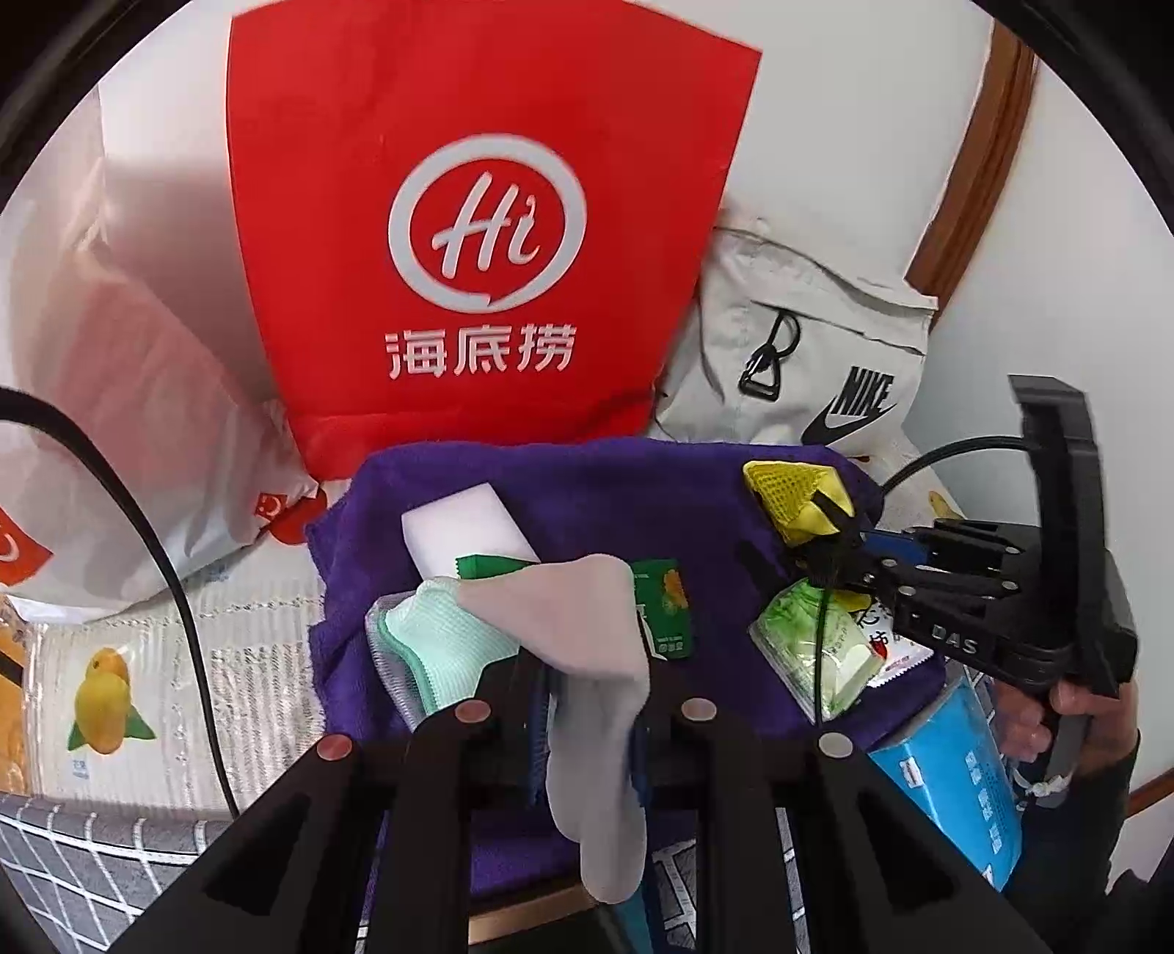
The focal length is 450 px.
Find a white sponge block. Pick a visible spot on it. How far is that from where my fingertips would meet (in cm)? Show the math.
Where the fingertips would meet: at (578, 627), depth ≈ 13.1 cm
White sponge block: at (469, 529), depth ≈ 21.1 cm
Ahead = object depth − fingertip depth = 21.1 − 13.1 = 8.0 cm
Right of the fingertips ≈ -5.2 cm
Down from the fingertips ≈ -2.6 cm
Total distance = √(ahead² + right² + down²) = √(8.0² + (-5.2)² + (-2.6)²) = 9.9 cm
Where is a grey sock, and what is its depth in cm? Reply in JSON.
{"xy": [587, 660], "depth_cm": 8.9}
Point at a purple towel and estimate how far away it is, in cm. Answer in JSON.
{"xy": [602, 500], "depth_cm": 27.7}
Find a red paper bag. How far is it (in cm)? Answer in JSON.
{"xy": [483, 219], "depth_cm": 15.7}
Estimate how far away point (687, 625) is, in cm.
22.9
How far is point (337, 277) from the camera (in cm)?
15.7
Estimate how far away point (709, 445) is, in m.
0.291
